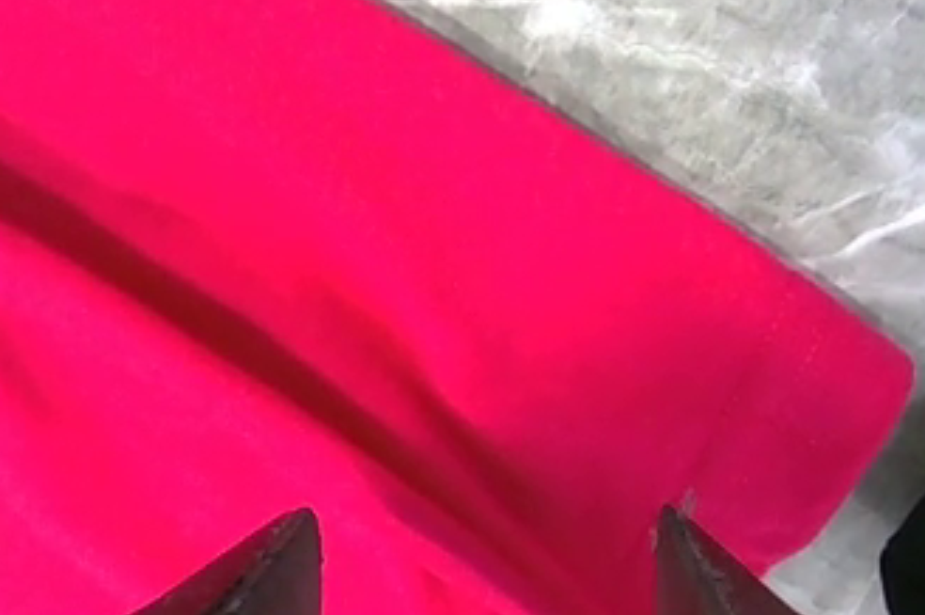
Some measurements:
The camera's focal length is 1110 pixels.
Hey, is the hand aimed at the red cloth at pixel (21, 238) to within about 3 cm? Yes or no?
No

